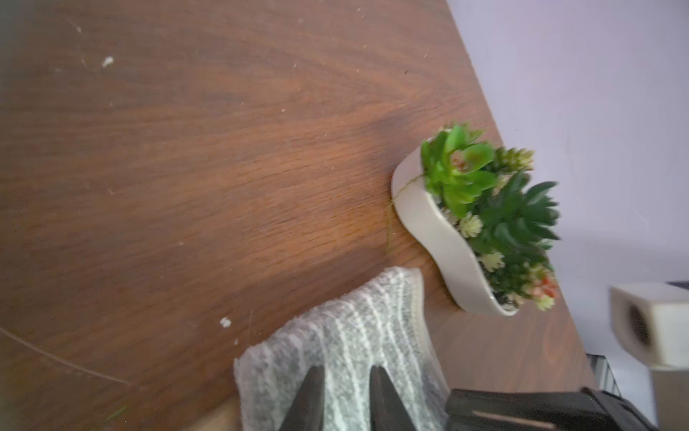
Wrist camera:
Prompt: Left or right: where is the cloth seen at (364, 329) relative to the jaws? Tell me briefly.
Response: I'd say right.

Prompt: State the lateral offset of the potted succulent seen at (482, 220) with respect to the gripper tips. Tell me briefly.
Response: Probably 10.1 centimeters right.

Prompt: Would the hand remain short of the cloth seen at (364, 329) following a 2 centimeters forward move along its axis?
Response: Yes

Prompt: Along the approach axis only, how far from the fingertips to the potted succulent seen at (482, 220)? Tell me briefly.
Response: Close to 9.7 centimeters.

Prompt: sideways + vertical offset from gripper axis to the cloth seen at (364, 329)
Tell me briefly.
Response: Go 1.2 centimeters right and 3.1 centimeters down.

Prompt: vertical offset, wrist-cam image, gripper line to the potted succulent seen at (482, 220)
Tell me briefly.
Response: About 1.1 centimeters up.

